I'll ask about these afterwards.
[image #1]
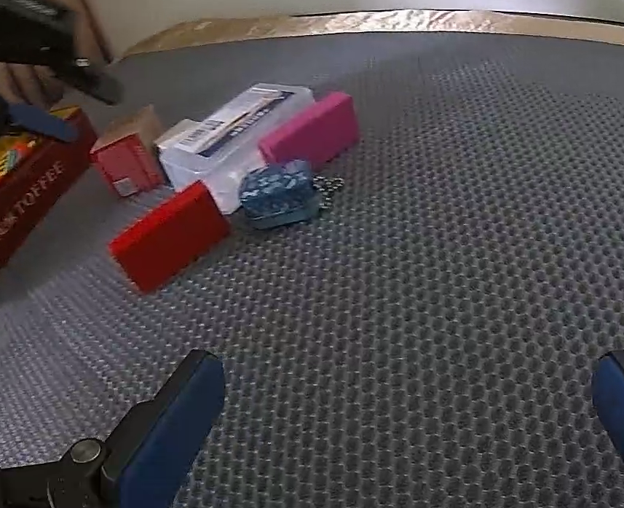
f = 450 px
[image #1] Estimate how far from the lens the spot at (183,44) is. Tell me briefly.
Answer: 56.6 cm.
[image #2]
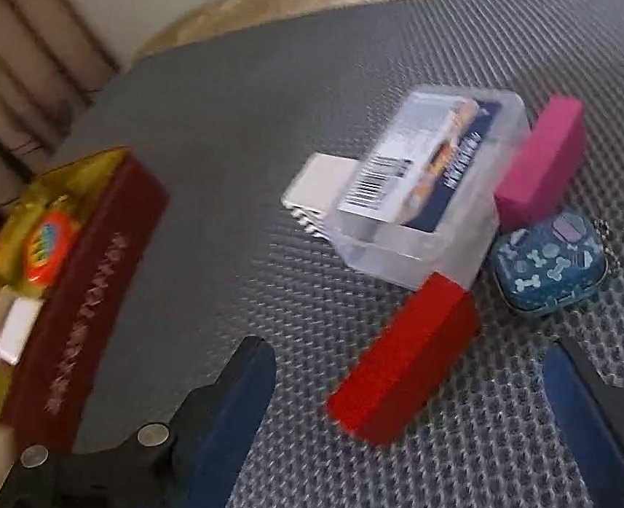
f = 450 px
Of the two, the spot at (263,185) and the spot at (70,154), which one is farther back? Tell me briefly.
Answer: The spot at (70,154).
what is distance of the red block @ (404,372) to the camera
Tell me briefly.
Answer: Roughly 12.5 cm from the viewpoint.
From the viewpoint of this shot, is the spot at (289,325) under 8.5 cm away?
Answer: no
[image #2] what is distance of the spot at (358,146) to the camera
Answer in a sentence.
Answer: Its depth is about 21.6 cm.
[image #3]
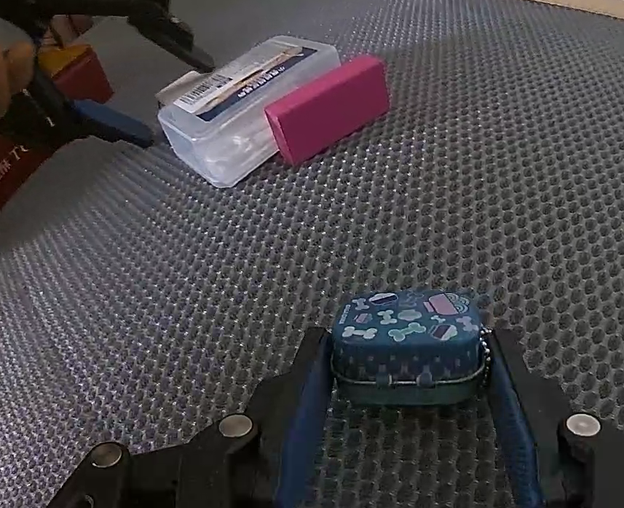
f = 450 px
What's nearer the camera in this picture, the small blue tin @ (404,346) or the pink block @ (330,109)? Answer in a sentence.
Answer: The small blue tin sits closer.
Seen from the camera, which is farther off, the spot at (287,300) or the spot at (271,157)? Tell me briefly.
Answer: The spot at (271,157).
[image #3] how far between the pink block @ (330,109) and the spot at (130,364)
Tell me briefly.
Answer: About 14.4 cm apart.
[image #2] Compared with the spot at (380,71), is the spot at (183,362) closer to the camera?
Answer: yes
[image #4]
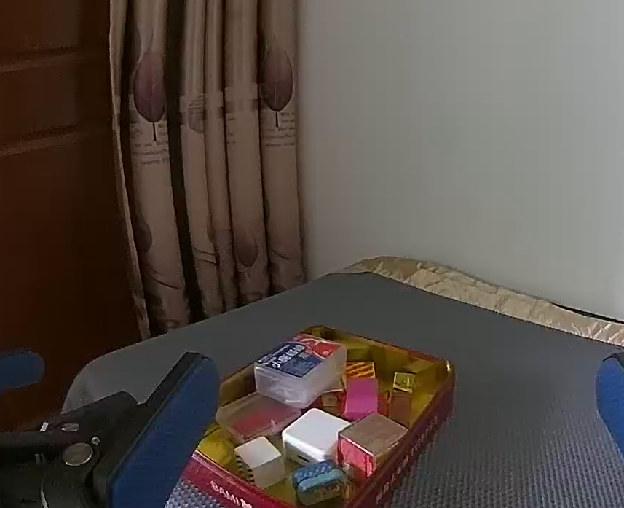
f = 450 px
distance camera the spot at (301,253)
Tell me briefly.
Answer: About 104.5 cm.
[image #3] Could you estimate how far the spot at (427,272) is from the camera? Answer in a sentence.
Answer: The camera is 15.3 cm from the spot at (427,272).
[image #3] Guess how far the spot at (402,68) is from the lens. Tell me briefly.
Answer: 24.3 cm or so.
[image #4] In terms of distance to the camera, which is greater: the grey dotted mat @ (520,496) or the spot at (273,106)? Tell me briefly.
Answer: Looks like the spot at (273,106).
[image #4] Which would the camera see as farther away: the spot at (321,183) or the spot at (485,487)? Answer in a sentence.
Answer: The spot at (321,183) is farther.
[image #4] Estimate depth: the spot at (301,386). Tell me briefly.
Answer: Approximately 38.0 cm.
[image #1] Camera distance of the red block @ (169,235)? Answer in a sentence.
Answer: It's about 19.0 cm away.
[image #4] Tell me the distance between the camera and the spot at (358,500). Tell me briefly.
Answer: Looks like 27.6 cm.
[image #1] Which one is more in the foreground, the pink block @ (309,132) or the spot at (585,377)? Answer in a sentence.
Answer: The spot at (585,377) sits closer.
